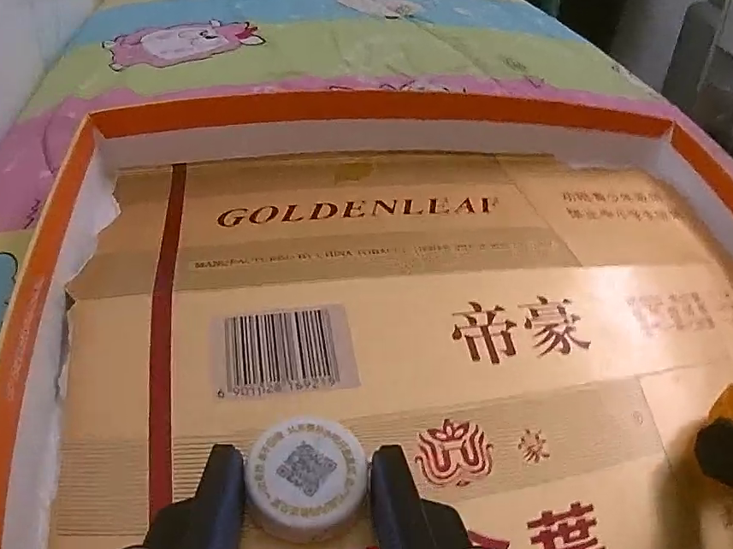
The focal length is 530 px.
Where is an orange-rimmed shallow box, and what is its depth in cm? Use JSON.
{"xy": [647, 278], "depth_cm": 17.6}
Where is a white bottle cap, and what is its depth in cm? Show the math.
Position in the image: (305, 470)
Opposite edges: (306, 416), (306, 541)
Size in the image = 541 − 416 = 125 px
True size ≈ 2.9 cm
Depth = focal length × true size / size in the image = 530 × 2.9 / 125 = 12.3 cm
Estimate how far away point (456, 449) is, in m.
0.132
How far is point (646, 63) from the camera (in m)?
1.672
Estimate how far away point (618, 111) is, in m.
0.219
